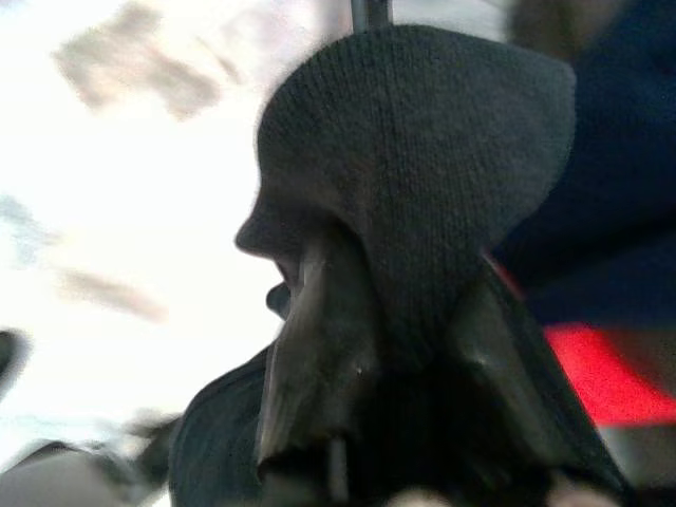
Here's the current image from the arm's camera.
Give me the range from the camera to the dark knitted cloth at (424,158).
0.058 meters.

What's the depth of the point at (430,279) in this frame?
0.058 meters.

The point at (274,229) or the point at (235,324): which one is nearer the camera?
The point at (274,229).

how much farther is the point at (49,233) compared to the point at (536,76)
0.595 meters.

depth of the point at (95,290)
0.650 meters.

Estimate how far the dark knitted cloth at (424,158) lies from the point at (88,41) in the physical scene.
0.917 meters.

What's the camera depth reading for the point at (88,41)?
0.762 meters.

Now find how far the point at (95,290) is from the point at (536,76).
0.718 meters.

